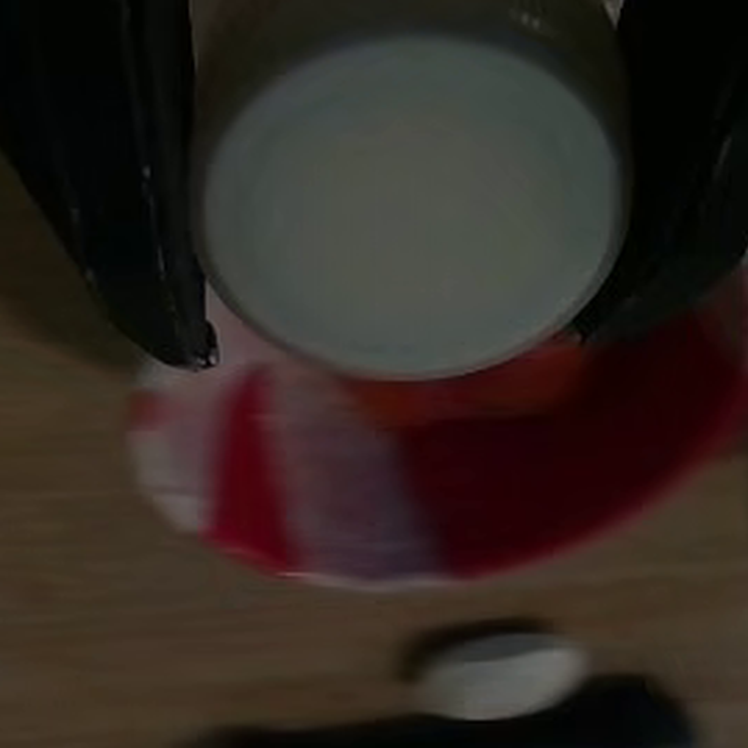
- How wide does the hand have to open to take the white lid?
Options: 5.4 cm | 3.2 cm
- 3.2 cm
- How far away does the white lid sit from the point where this was shot?
Options: 8.4 cm | 16.9 cm
- 8.4 cm
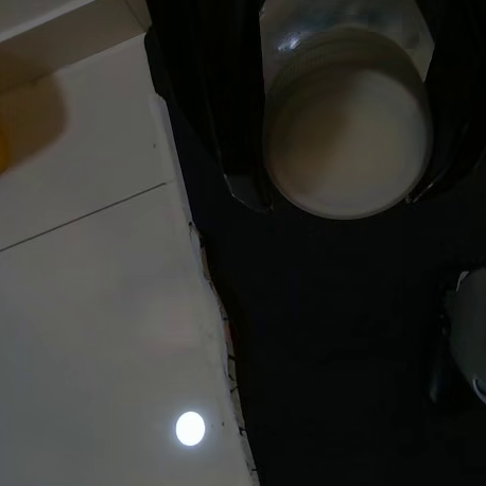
- How wide does the hand have to open to take the pale round container?
Options: 0.3 cm | 1.5 cm | 0.7 cm | 3.3 cm
- 3.3 cm
- How far away does the pale round container sit from the point where this was shot?
Options: 22.8 cm | 8.5 cm | 13.9 cm
- 8.5 cm
